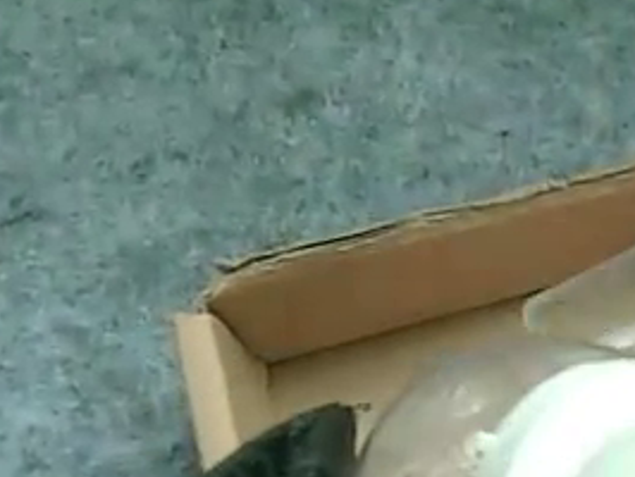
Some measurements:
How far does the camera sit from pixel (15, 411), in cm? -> 19.6
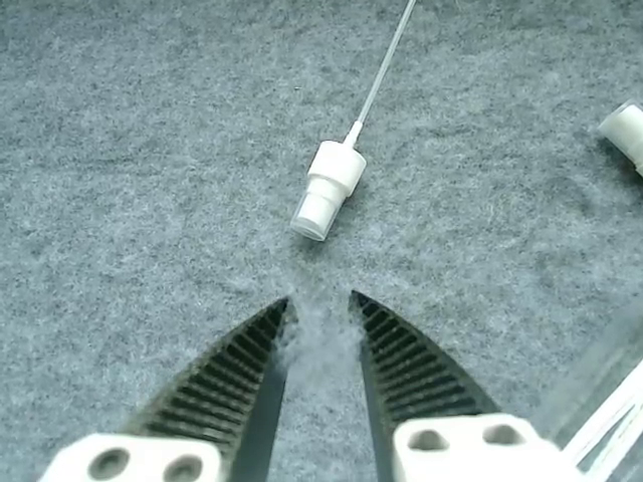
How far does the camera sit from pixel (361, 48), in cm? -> 24.1
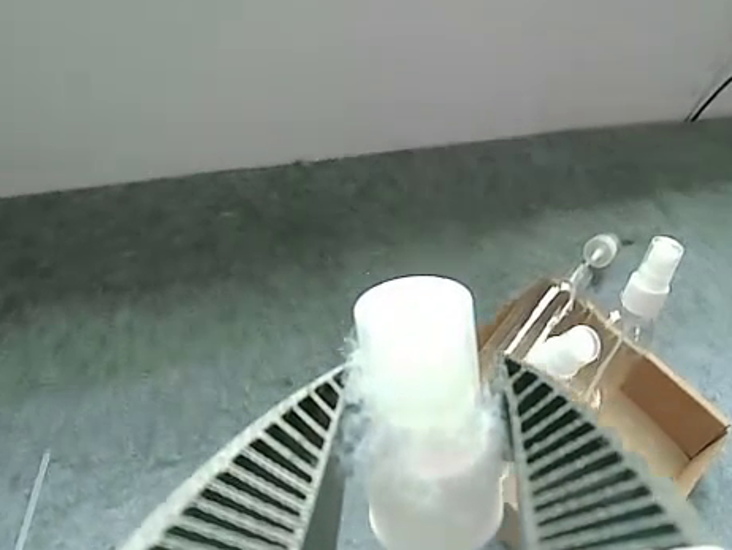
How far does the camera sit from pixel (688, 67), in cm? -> 63.7
